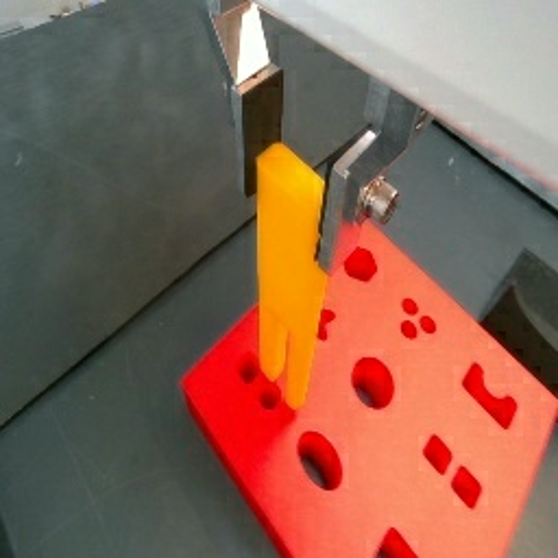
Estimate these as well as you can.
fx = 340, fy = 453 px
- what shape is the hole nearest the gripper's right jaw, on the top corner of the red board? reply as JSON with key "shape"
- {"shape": "hexagon"}
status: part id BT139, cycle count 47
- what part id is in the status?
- BT139
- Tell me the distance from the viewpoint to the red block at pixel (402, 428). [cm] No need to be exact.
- about 27 centimetres
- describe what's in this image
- A metal two-jaw gripper holds an orange-yellow piece with two prongs over a red block with variously shaped holes, on a dark grey surface.
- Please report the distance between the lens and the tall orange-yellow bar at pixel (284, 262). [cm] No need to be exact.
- about 17 centimetres
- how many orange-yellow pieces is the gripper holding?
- just one
